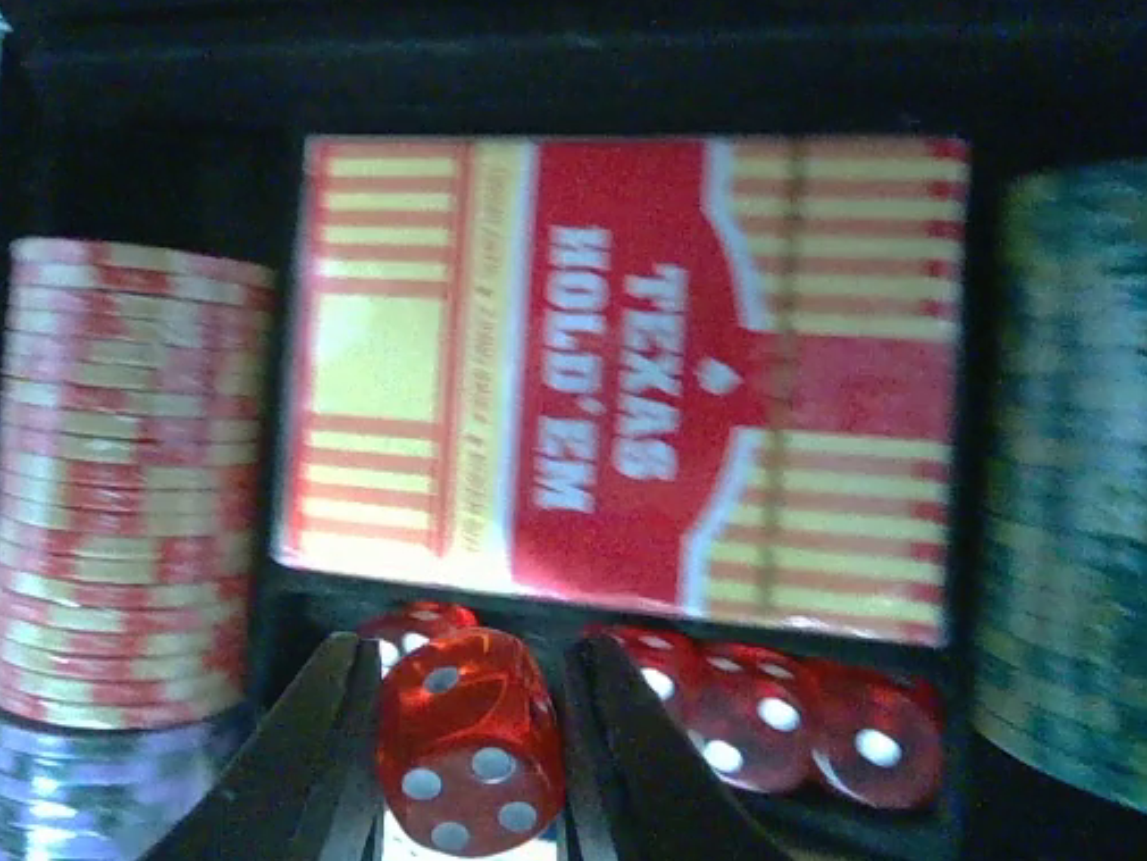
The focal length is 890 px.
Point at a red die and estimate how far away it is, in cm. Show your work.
Position in the image: (469, 746)
Edge pixels: (445, 636), (488, 852)
Size in pixels = sqrt((488 - 445)^2 + (852 - 636)^2) = 220 px
Physical size ≈ 2.1 cm
Depth = focal length * physical size / size in pixels = 890 * 2.1 / 220 = 8.5 cm
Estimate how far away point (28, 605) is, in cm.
12.4
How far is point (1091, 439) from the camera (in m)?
0.10
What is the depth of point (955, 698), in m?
0.12
